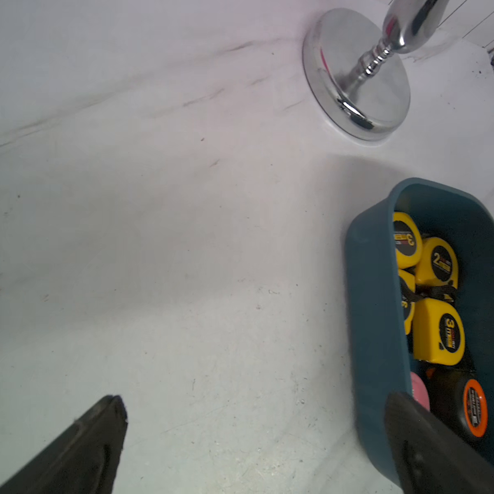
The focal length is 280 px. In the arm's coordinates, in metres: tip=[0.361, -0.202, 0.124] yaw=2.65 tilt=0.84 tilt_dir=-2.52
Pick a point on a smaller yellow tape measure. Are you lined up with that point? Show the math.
Smaller yellow tape measure: at (404, 229)
Where the gripper would land if lowered straight down: (175, 366)
Error right in the picture ≈ 0.204 m
Error up in the picture ≈ 0.107 m
Picture right, in the arm's axes = (cos(yaw), sin(yaw)) = (cos(2.65), sin(2.65)) = (-0.882, 0.472)
Picture up, in the arm's axes = (-sin(yaw), cos(yaw)) = (-0.472, -0.882)
Move = error right × picture right + error up × picture up = 0.204 × (-0.882, 0.472) + 0.107 × (-0.472, -0.882) = (-0.230, 0.002) m
Goal = tip + move = (0.361, -0.202) + (-0.230, 0.002) = (0.131, -0.200) m
Distance to move = √((-0.230)² + 0.002²) = 0.230 m
Lined up (within 0.02 m)? 0.230 ≥ 0.02, so no
